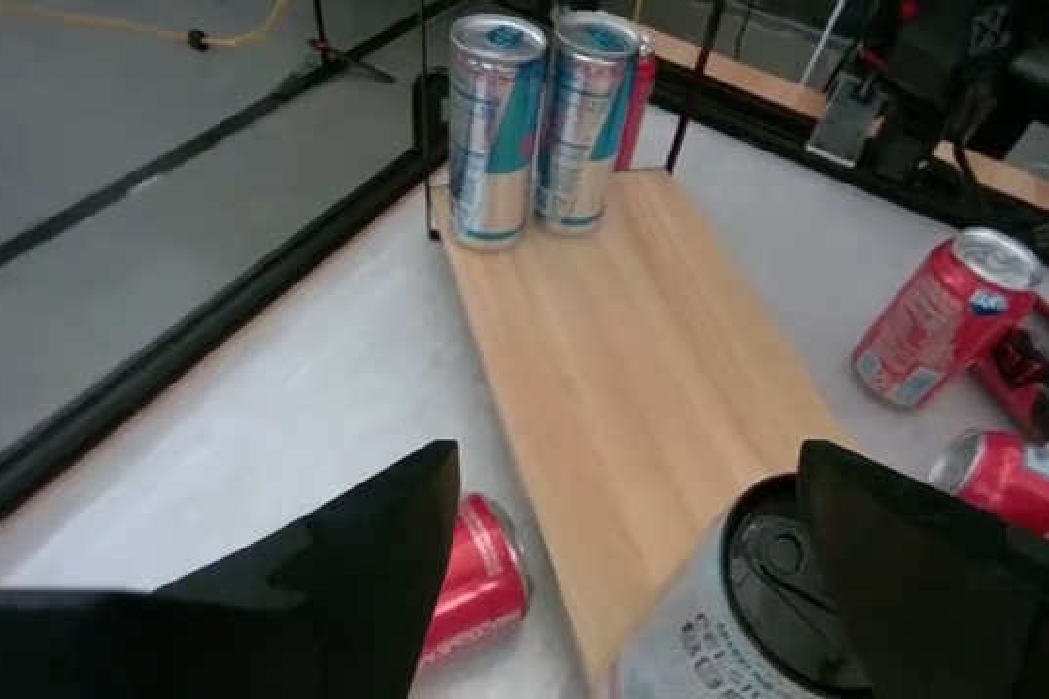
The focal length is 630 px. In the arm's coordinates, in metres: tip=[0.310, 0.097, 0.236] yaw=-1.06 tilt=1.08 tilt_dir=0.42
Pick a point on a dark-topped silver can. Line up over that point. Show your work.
Dark-topped silver can: pixel (776, 602)
Spot straight below the gripper: below the image
Error right in the image ≈ 0.046 m
Error up in the image ≈ -0.006 m, after correcting for the viewing angle (in raw pixels, the point is above the landing spot)
Image right, in the arm's axes = (cos(yaw), sin(yaw)) = (cos(-1.06), sin(-1.06)) = (0.489, -0.872)
Image up, in the arm's axes = (-sin(yaw), cos(yaw)) = (0.872, 0.489)
Move = error right × image right + error up × image up = 0.046 × (0.489, -0.872) + (-0.006) × (0.872, 0.489) = (0.017, -0.043) m
Target = tip + move = (0.310, 0.097) + (0.017, -0.043) = (0.327, 0.054) m
Length of the move = √(0.017² + (-0.043)²) = 0.046 m
Lined up before the move (within 0.02 m)? 0.046 ≥ 0.02, so no
